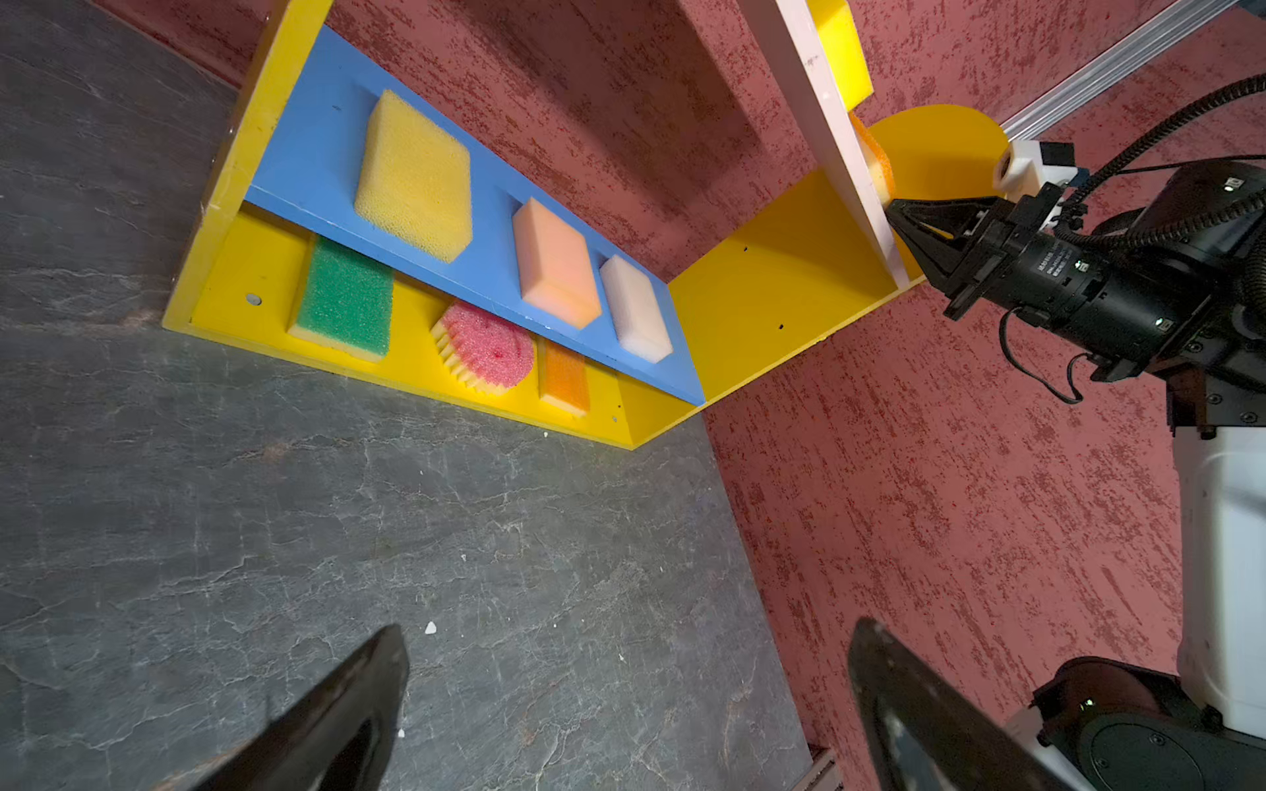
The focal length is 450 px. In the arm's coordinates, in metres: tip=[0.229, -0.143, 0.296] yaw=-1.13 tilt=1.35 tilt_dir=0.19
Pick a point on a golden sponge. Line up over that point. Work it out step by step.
Golden sponge: pixel (415, 169)
Going straight down, the gripper lands at: (210, 781)
Gap right in the picture ≈ -0.085 m, ignoring height (the point only appears right of the landing spot because of the viewpoint)
Gap up in the picture ≈ 0.296 m
Picture right, in the arm's axes = (cos(yaw), sin(yaw)) = (cos(-1.13), sin(-1.13)) = (0.427, -0.904)
Picture up, in the arm's axes = (-sin(yaw), cos(yaw)) = (0.904, 0.427)
Move = gap right × picture right + gap up × picture up = -0.085 × (0.427, -0.904) + 0.296 × (0.904, 0.427) = (0.231, 0.203) m
Target = tip + move = (0.229, -0.143) + (0.231, 0.203) = (0.460, 0.060) m
Distance to move = √(0.231² + 0.203²) = 0.308 m
Lined up before the move (within 0.02 m)? 0.308 ≥ 0.02, so no
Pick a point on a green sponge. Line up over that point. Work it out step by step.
Green sponge: pixel (345, 306)
Going straight down, the gripper lands at: (210, 781)
Gap right in the picture ≈ -0.070 m, ignoring height (the point only appears right of the landing spot because of the viewpoint)
Gap up in the picture ≈ 0.287 m
Picture right, in the arm's axes = (cos(yaw), sin(yaw)) = (cos(-1.13), sin(-1.13)) = (0.427, -0.904)
Picture up, in the arm's axes = (-sin(yaw), cos(yaw)) = (0.904, 0.427)
Move = gap right × picture right + gap up × picture up = -0.070 × (0.427, -0.904) + 0.287 × (0.904, 0.427) = (0.230, 0.186) m
Target = tip + move = (0.229, -0.143) + (0.230, 0.186) = (0.459, 0.043) m
Distance to move = √(0.230² + 0.186²) = 0.296 m
Lined up before the move (within 0.02 m)? 0.296 ≥ 0.02, so no
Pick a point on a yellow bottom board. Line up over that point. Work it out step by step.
Yellow bottom board: pixel (257, 273)
Going straight down, the gripper lands at: (210, 781)
Gap right in the picture ≈ -0.130 m, ignoring height (the point only appears right of the landing spot because of the viewpoint)
Gap up in the picture ≈ 0.287 m
Picture right, in the arm's axes = (cos(yaw), sin(yaw)) = (cos(-1.13), sin(-1.13)) = (0.427, -0.904)
Picture up, in the arm's axes = (-sin(yaw), cos(yaw)) = (0.904, 0.427)
Move = gap right × picture right + gap up × picture up = -0.130 × (0.427, -0.904) + 0.287 × (0.904, 0.427) = (0.204, 0.240) m
Target = tip + move = (0.229, -0.143) + (0.204, 0.240) = (0.433, 0.097) m
Distance to move = √(0.204² + 0.240²) = 0.315 m
Lined up before the move (within 0.02 m)? 0.315 ≥ 0.02, so no
